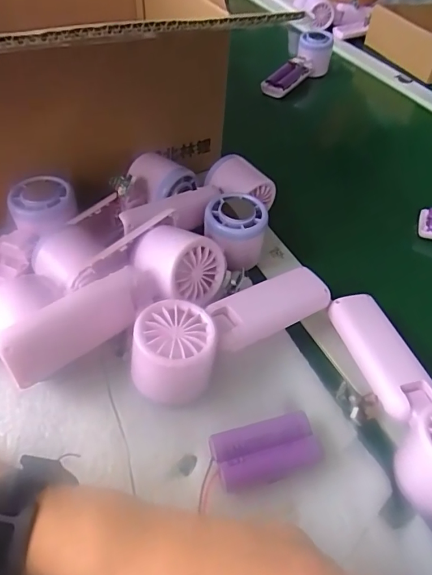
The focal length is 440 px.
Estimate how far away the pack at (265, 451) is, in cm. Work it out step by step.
Edges: (218, 465), (316, 438)
Physical span ≈ 6.5 cm
Span in the image = √((316 − 218)² + (465 − 438)²) = 102 px
Distance = focal length × physical span ÷ span in the image = 440 × 6.5 ÷ 102 = 28.0 cm
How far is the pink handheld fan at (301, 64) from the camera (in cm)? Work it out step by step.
Edges: (329, 32), (275, 98)
Physical span ≈ 14.1 cm
Span in the image = √((329 − 275)² + (98 − 32)²) = 85 px
Distance = focal length × physical span ÷ span in the image = 440 × 14.1 ÷ 85 = 73.0 cm
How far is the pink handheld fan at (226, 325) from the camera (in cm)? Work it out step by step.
Edges: (136, 388), (307, 268)
Physical span ≈ 15.4 cm
Span in the image = √((307 − 136)² + (388 − 268)²) = 209 px
Distance = focal length × physical span ÷ span in the image = 440 × 15.4 ÷ 209 = 32.4 cm
